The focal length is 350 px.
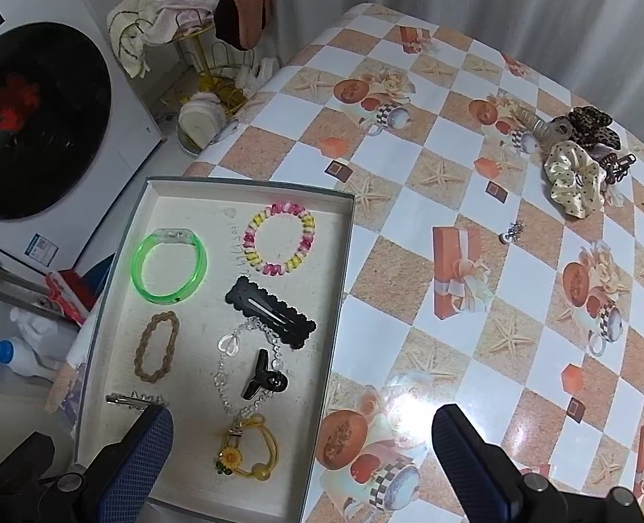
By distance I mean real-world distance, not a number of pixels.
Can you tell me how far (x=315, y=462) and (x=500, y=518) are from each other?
0.753ft

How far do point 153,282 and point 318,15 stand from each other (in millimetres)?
791

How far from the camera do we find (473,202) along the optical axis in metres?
0.351

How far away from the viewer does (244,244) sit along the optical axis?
1.046 feet

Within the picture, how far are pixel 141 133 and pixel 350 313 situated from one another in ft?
3.264

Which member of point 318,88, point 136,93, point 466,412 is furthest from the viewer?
point 136,93

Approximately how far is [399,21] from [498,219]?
1.312 feet

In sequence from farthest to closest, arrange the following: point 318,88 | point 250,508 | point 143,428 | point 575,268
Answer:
point 318,88
point 575,268
point 250,508
point 143,428

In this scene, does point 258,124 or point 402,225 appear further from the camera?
point 258,124

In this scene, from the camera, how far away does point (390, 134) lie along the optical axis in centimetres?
38.5

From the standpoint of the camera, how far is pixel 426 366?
287mm

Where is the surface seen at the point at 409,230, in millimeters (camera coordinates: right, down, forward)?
(85, -31, 337)

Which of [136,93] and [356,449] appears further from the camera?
[136,93]

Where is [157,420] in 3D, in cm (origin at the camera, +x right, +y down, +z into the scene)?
(-5.2, 4.9, 9.5)

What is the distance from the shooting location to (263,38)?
89.9 cm

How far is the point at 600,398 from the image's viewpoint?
26.7cm

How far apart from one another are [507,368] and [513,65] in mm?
493

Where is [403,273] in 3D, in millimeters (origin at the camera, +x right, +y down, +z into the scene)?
(75, 10, 320)

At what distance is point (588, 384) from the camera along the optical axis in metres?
0.274

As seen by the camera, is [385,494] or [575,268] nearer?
[385,494]

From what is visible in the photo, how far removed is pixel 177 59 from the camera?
1173 mm

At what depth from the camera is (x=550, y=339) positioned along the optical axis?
0.294 meters

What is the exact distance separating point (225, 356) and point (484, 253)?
26.4 centimetres
